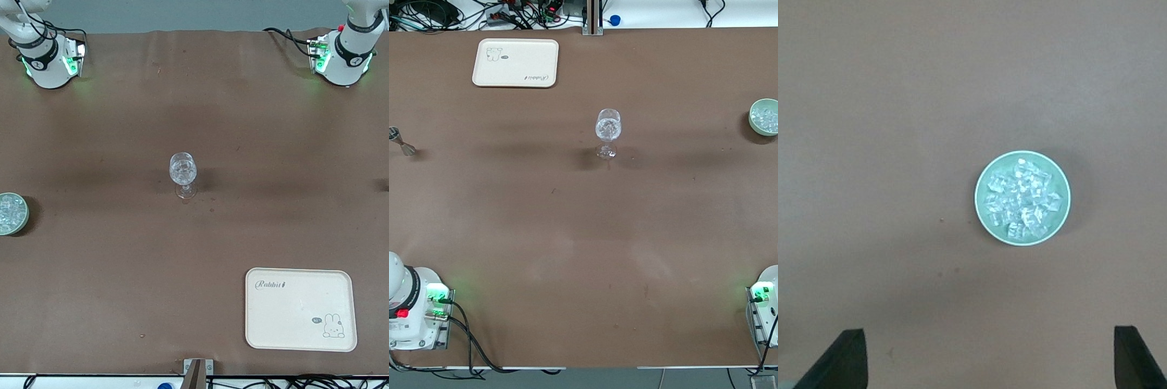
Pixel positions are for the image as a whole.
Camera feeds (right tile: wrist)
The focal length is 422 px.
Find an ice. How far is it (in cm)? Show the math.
Pixel: (1022, 200)
Edge pixels: (989, 178), (1049, 220)
Size in the image = sqrt((1049 - 989)^2 + (220 - 178)^2) = 73 px
Physical size: about 10.4 cm
Depth = focal length * physical size / size in the image = 422 * 10.4 / 73 = 60.1 cm
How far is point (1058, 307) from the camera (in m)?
0.653
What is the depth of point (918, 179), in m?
0.640
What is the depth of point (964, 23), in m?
0.619
